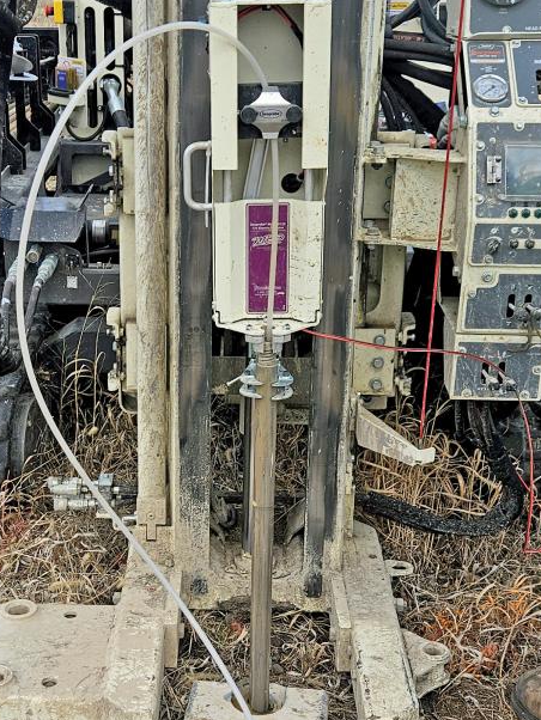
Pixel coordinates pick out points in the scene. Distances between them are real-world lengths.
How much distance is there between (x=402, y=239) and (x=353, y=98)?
52 cm

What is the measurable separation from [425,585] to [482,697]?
1.53 feet

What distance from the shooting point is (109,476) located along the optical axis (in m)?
3.22

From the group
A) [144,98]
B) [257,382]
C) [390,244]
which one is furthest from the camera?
[390,244]

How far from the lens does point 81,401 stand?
3.88m

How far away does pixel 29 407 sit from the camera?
138 inches

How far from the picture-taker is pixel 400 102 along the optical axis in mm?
3700

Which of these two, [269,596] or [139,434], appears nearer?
[269,596]

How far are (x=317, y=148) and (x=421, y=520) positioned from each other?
1.39 meters

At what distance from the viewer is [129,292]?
109 inches

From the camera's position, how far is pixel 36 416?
3617 millimetres

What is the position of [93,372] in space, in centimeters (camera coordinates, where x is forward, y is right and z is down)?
(377, -58, 4)

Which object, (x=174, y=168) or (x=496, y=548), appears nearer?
(x=174, y=168)

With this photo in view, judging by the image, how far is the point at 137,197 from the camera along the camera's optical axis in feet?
8.43

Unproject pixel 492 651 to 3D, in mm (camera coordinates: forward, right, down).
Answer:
(2849, 544, 719)

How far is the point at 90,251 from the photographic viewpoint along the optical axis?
3.84 metres

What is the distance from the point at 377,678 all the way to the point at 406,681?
65 mm

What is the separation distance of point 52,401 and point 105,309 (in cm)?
36

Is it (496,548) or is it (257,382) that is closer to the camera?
(257,382)

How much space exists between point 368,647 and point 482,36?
4.95 feet

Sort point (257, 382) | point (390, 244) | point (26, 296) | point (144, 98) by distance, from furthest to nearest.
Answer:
point (26, 296)
point (390, 244)
point (144, 98)
point (257, 382)

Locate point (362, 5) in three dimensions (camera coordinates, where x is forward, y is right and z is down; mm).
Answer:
(2467, 188, -738)

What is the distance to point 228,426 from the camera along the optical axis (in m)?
3.66
